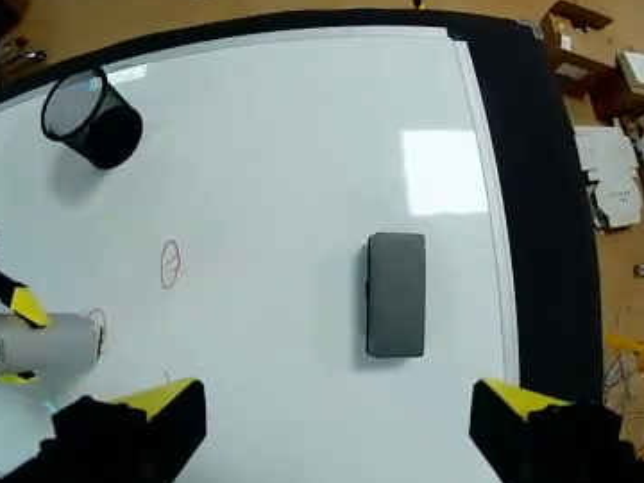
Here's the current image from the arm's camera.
What depth does the camera see the eraser at?
A) 32.2 centimeters
B) 67.7 centimeters
-> A
What's the minimum gripper opening that fits around the eraser?
A) 1.2 centimeters
B) 2.5 centimeters
C) 5.3 centimeters
-> C
How long is the eraser, measured along its longest visible side?
A) 6.2 centimeters
B) 10.9 centimeters
-> B
